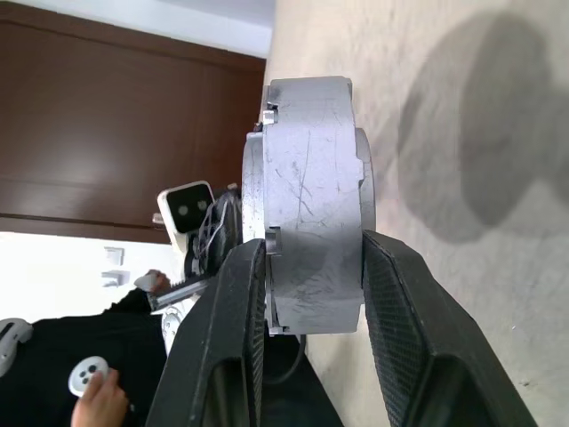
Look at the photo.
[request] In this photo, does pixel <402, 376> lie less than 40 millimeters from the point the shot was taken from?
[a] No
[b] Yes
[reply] [a] No
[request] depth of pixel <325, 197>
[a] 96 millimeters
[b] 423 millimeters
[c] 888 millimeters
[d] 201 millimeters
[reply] [a] 96 millimeters
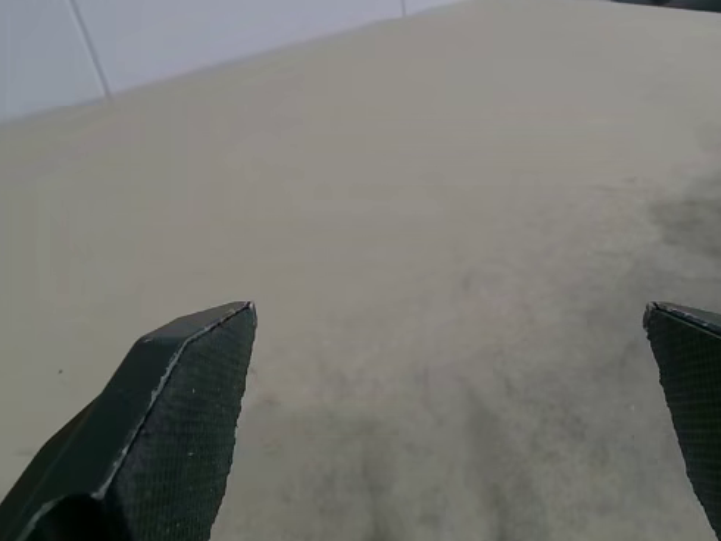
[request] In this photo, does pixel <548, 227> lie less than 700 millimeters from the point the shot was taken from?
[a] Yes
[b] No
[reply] [a] Yes
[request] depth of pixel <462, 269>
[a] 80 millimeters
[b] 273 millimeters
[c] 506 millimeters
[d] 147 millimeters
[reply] [b] 273 millimeters
